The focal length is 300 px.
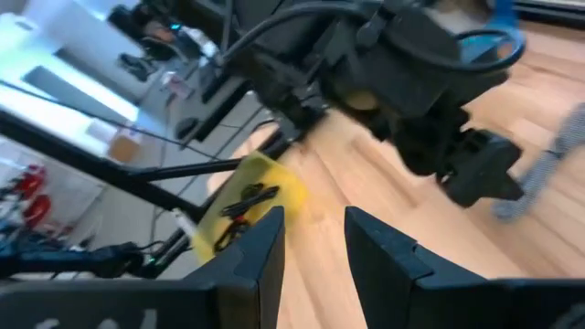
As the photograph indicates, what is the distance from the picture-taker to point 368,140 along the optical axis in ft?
1.806

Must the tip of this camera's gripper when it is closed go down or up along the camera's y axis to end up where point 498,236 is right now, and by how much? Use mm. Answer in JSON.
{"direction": "down", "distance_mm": 62}

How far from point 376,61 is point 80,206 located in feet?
20.003

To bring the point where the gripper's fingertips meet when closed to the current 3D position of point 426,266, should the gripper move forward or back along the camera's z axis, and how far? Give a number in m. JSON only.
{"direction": "back", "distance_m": 0.047}

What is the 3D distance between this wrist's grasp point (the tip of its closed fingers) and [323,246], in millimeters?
409

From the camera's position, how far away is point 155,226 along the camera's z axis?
3.170 metres

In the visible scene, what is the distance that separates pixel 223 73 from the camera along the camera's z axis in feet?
3.500

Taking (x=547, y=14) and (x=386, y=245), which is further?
(x=547, y=14)

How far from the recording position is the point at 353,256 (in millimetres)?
95

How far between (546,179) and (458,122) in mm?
179

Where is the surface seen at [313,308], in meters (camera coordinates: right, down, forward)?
(0.036, 0.217, 0.451)

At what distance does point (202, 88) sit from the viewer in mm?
1144

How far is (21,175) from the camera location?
4468 mm

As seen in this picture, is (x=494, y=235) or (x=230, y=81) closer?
(x=494, y=235)

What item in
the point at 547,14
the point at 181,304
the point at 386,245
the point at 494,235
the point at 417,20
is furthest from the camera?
the point at 547,14

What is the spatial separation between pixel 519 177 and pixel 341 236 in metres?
0.254

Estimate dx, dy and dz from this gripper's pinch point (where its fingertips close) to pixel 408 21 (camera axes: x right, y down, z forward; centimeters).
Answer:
(6.0, -10.5, 6.4)

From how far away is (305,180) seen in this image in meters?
0.611

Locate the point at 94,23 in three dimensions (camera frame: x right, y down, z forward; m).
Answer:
(-3.112, -2.292, 4.662)

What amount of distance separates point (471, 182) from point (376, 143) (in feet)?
1.086

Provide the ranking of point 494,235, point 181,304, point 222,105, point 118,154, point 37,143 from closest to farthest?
1. point 181,304
2. point 494,235
3. point 37,143
4. point 222,105
5. point 118,154

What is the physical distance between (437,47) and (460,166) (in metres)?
0.094

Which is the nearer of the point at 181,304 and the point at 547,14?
the point at 181,304

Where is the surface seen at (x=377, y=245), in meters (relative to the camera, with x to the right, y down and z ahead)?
(0.022, 0.020, 0.076)

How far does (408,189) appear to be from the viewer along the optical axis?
44.5 cm

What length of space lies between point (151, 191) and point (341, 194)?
429 mm

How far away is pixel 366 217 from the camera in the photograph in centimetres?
9.5
